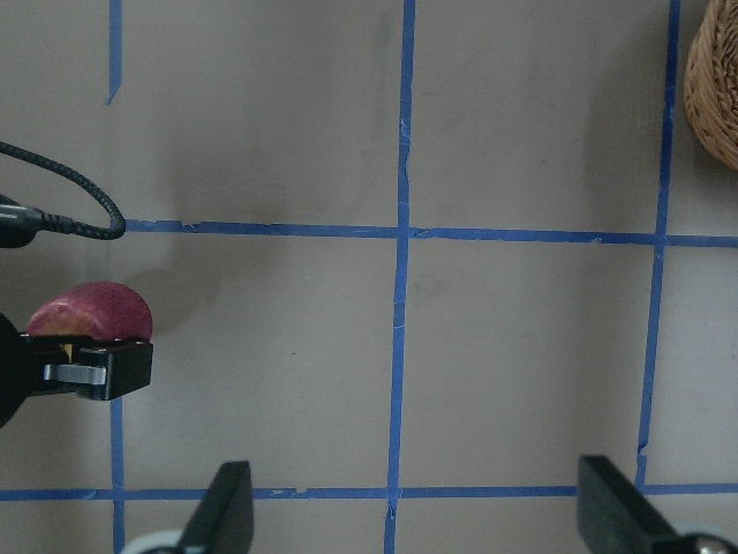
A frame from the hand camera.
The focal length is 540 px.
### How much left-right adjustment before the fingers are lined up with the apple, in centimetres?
left: 20

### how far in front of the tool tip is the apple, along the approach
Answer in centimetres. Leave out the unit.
21

